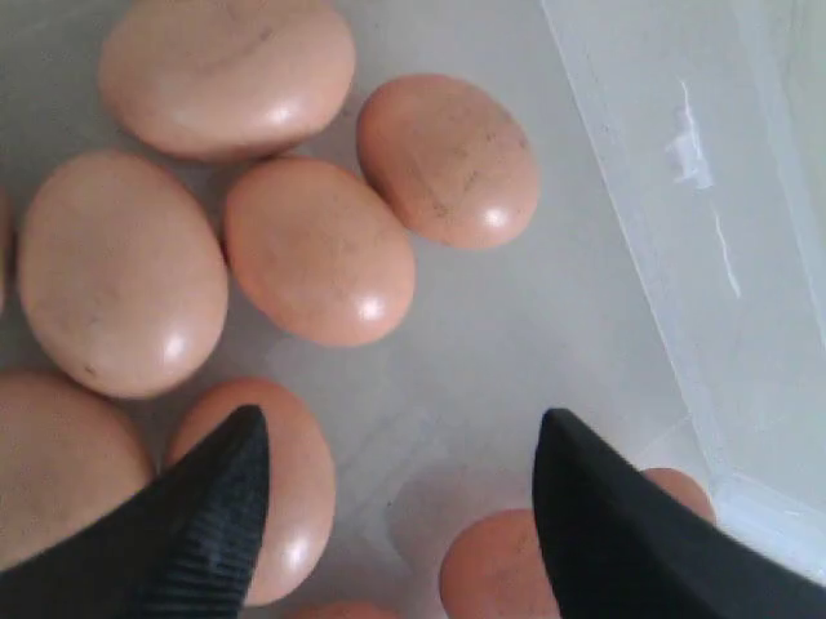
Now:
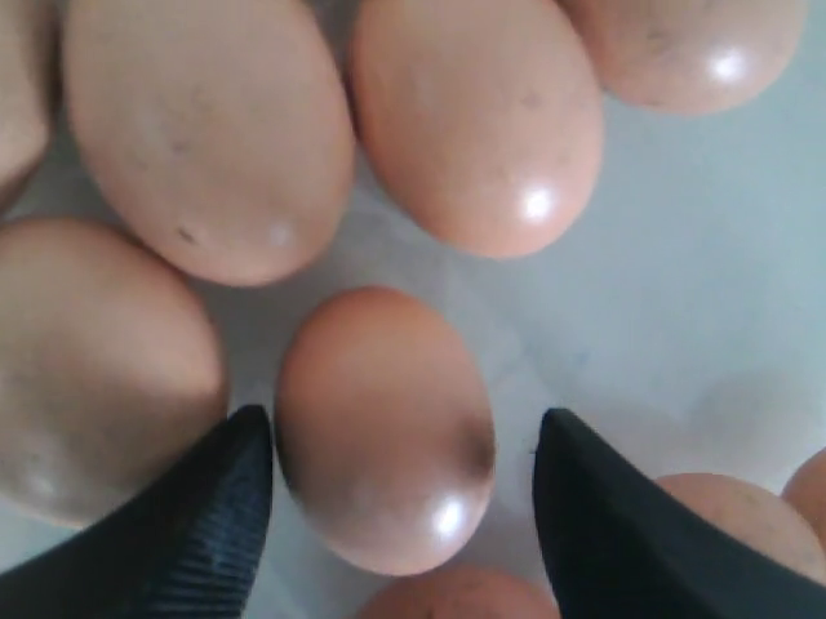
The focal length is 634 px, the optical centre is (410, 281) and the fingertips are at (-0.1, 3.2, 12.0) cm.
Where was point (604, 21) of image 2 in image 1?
[403, 197]
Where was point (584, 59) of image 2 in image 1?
[394, 218]
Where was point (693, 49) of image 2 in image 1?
[465, 212]
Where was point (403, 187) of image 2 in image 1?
[270, 310]
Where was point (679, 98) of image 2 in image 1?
[462, 241]
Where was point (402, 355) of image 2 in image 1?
[276, 426]
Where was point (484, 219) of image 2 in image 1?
[336, 322]
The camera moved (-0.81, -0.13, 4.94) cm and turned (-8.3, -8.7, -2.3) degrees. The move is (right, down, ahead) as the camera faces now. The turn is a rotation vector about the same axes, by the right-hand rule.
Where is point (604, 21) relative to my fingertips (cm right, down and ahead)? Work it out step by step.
In image 1: (403, 197)
Lens distortion: small
Corrected for the turn = (403, 197) rotated by (8.3, 8.7, 2.3) degrees = (507, 101)
Parallax in x = 507 - 604 = -97 px
Pixels from centre = 507 - 410 = 97 px
Depth = (focal length · move right - pixels from centre · move ahead) / parallax = (634 · (-0.81) - 97 · 4.94) / (-97) = (-513.54 - 479.18) / (-97) = -992.72 / (-97) = 10.2 cm
Right of the camera = (x - centre x) · depth / focal length = (604 - 410) · 10.2 / 634 = 3.1 cm
Down from the camera = (y - centre y) · depth / focal length = (21 - 281) · 10.2 / 634 = -4.2 cm
Offset = (right, down, depth) - fingertips = (3.1, -4.2, 10.2) - (-0.1, 3.2, 12.0) = (3.2, -7.4, -1.8) cm
Between the fingers? no
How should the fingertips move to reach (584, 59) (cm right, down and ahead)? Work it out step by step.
In image 1: (394, 218)
Lens distortion: small
Corrected for the turn = (394, 218) rotated by (8.3, 8.7, 2.3) degrees = (496, 124)
Parallax in x = 496 - 584 = -88 px
Pixels from centre = 496 - 410 = 86 px
Depth = (focal length · move right - pixels from centre · move ahead) / parallax = (634 · (-0.81) - 86 · 4.94) / (-88) = (-513.54 - 424.84) / (-88) = -938.38 / (-88) = 10.7 cm
Right of the camera = (x - centre x) · depth / focal length = (584 - 410) · 10.7 / 634 = 2.9 cm
Down from the camera = (y - centre y) · depth / focal length = (59 - 281) · 10.7 / 634 = -3.7 cm
Offset = (right, down, depth) - fingertips = (2.9, -3.7, 10.7) - (-0.1, 3.2, 12.0) = (3.0, -6.9, -1.3) cm
Between the fingers? no
